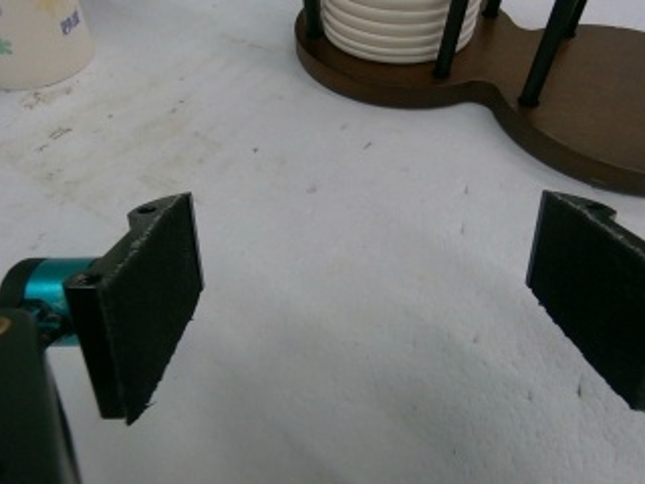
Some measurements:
**Question:** Estimate the camera's range to pixel [107, 97]. Tell me briefly.
**Answer:** 19.7 centimetres from the camera.

**Question:** Estimate the camera's range to pixel [148, 49]. Tell me briefly.
**Answer:** 22.2 centimetres from the camera.

**Question:** Estimate the camera's range to the dark wooden cup holder at [629, 111]. Tell me briefly.
**Answer:** 16.9 centimetres from the camera.

**Question:** Estimate the camera's range to pixel [144, 293]. Tell me briefly.
**Answer:** 7.8 centimetres from the camera.

**Question:** Estimate the camera's range to pixel [388, 442]. Tell me briefly.
**Answer:** 10.8 centimetres from the camera.

**Question:** Estimate the camera's range to pixel [478, 152]. Tell me briefly.
**Answer:** 17.1 centimetres from the camera.

